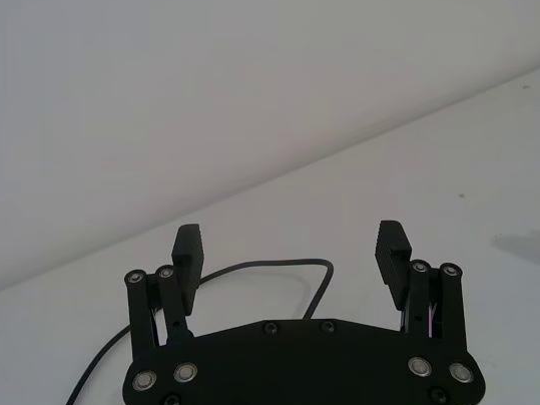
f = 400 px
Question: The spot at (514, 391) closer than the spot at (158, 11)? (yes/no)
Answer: Yes

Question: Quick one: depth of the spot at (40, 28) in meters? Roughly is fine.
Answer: Maybe 0.39 m.

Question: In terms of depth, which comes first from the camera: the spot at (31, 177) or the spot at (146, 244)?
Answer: It's the spot at (31, 177).

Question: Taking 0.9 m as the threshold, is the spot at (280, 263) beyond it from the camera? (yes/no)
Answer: No

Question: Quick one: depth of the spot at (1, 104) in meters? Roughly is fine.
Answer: Close to 0.40 m.

